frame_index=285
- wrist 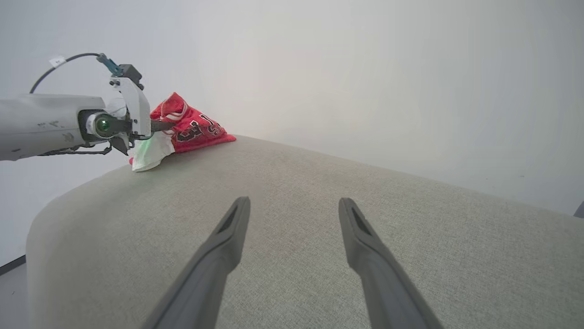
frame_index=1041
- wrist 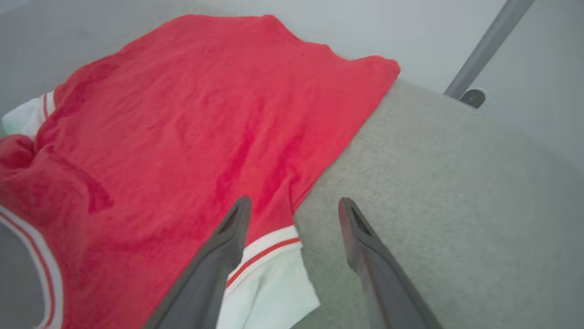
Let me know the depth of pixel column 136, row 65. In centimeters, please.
About 29.9 cm.
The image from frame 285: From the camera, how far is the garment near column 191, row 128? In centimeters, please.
About 50.6 cm.
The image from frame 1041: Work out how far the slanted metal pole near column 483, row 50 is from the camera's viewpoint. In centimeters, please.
About 40.4 cm.
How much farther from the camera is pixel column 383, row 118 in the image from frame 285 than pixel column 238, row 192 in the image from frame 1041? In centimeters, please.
31.8 cm.
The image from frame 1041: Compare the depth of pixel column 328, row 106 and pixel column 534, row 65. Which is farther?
Pixel column 534, row 65.
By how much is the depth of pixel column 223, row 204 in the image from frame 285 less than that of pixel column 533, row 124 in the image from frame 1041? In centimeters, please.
12.9 cm.
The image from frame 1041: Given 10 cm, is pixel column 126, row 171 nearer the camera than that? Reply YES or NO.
NO.
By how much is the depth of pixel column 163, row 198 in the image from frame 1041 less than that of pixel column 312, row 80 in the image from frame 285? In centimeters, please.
40.3 cm.
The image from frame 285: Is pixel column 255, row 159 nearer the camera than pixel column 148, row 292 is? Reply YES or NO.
NO.
